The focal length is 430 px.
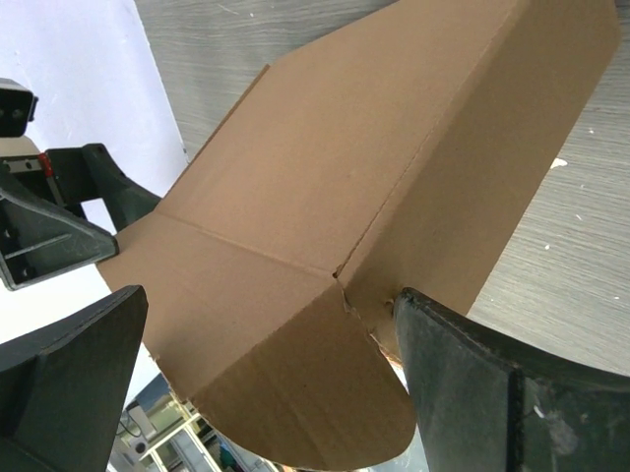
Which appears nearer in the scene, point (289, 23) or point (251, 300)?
point (251, 300)

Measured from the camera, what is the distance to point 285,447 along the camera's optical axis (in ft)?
0.41

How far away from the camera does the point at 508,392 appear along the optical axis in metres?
0.08

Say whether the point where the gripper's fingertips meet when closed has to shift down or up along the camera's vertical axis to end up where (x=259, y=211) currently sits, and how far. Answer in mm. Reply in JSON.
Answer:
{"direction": "up", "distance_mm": 31}

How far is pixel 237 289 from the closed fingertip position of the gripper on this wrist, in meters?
0.01

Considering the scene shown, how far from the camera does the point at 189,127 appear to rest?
0.67m

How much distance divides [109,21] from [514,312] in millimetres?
696

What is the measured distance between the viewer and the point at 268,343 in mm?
126

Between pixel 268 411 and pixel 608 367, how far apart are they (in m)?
0.30

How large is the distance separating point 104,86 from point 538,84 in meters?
0.69

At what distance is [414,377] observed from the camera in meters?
0.13

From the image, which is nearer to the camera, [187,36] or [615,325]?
[615,325]

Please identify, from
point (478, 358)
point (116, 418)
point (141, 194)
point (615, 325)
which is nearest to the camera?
point (478, 358)

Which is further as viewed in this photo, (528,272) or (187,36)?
(187,36)

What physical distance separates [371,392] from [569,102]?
0.15 metres

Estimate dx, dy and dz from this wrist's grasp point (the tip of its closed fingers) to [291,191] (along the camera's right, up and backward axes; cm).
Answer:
(0.7, 4.0, -4.4)

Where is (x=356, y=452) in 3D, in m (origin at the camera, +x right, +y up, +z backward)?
(0.013, -0.067, -0.132)

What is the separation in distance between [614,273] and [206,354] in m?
0.27

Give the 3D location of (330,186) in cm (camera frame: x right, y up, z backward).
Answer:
(0.6, 2.0, -17.3)

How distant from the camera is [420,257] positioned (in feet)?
0.49

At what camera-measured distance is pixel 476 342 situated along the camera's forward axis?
0.09 m

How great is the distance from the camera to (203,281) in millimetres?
177

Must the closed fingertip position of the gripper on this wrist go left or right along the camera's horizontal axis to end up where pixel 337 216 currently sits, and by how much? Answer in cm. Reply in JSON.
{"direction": "right", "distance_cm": 2.5}

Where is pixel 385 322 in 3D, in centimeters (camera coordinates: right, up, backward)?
(2.3, -2.9, -14.4)

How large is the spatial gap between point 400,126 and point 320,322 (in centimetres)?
8.5

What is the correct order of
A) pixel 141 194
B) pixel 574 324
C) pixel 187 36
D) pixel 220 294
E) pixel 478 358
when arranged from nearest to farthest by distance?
pixel 478 358
pixel 220 294
pixel 574 324
pixel 141 194
pixel 187 36

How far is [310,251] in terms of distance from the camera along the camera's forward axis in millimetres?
148
